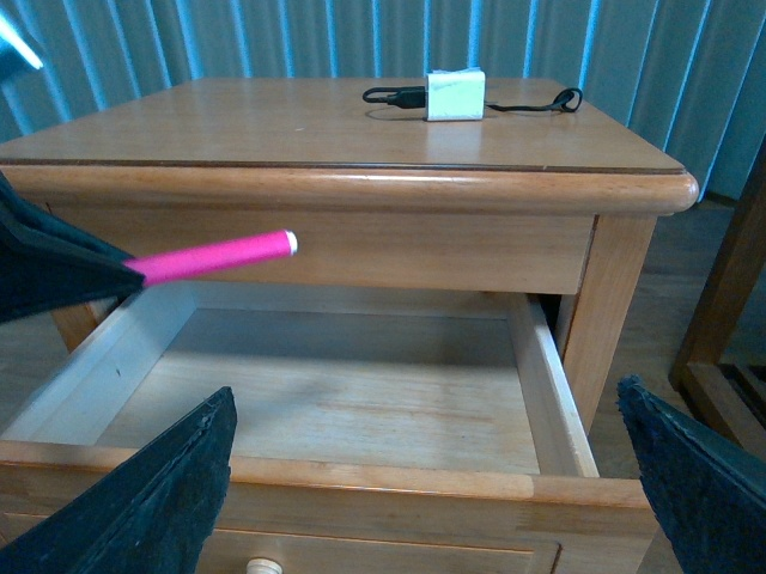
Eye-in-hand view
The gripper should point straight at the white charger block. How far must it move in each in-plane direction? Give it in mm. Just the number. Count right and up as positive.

+50, +18

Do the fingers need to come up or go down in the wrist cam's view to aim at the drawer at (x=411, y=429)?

down

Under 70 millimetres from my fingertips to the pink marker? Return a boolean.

false

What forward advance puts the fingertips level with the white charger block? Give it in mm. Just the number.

338

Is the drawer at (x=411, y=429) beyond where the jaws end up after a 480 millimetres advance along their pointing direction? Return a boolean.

false

